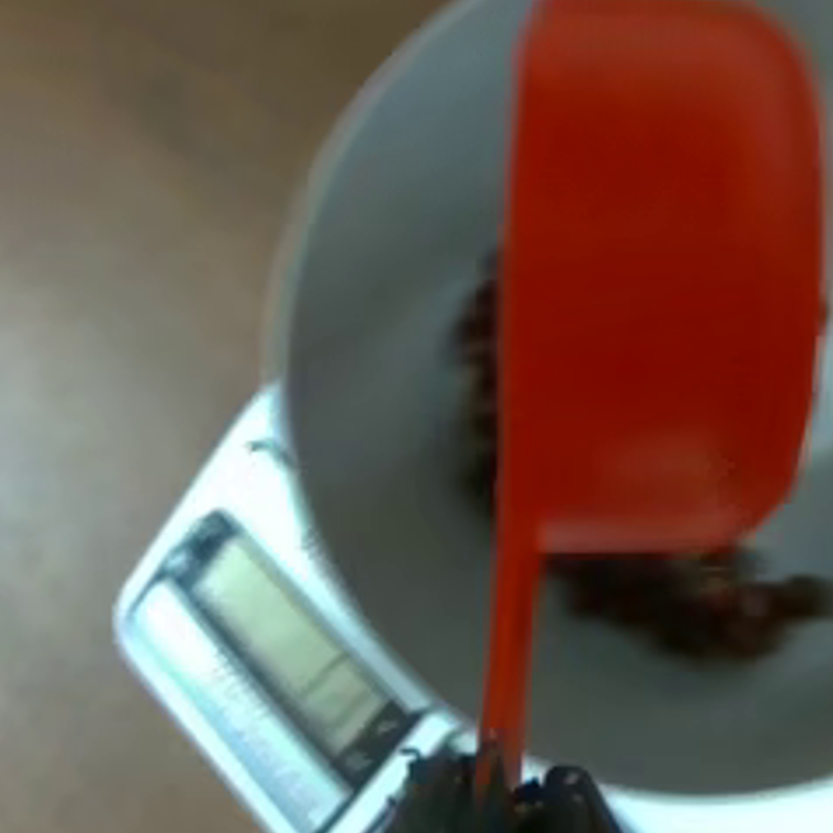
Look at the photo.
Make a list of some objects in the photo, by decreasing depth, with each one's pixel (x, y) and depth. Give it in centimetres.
- brown coffee bean: [474, 341], 19.2 cm
- brown coffee bean: [477, 477], 18.9 cm
- brown coffee bean: [579, 582], 18.8 cm
- brown coffee bean: [691, 638], 18.2 cm
- brown coffee bean: [743, 638], 18.1 cm

